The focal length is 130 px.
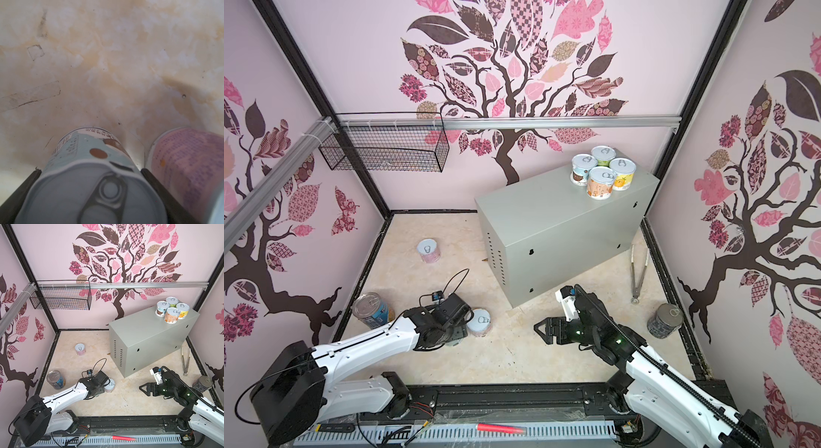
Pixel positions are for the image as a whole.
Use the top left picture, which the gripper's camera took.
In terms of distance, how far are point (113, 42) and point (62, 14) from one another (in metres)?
0.051

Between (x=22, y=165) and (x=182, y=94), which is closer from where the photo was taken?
(x=22, y=165)

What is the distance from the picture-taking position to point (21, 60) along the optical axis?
97 millimetres

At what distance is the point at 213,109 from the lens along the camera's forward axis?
0.142 m

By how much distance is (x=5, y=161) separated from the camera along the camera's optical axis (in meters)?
0.104

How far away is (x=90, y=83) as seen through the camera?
0.113 m

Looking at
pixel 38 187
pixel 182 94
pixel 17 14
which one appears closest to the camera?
pixel 38 187

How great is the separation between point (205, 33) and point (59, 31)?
5.29 inches

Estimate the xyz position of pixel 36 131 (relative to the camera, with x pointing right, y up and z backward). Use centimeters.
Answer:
(-7.1, -1.7, -10.7)

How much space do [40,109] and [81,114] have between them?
1.51 inches

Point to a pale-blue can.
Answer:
[92, 186]

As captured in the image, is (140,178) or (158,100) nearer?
(140,178)

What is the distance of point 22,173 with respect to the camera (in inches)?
4.26

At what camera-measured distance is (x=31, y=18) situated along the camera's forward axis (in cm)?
9.6

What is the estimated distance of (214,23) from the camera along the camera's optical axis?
0.132m

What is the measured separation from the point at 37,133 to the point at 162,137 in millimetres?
116

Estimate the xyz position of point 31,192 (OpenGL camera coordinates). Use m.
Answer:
(-0.041, -0.038, -0.058)

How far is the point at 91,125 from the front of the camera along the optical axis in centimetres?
11.8
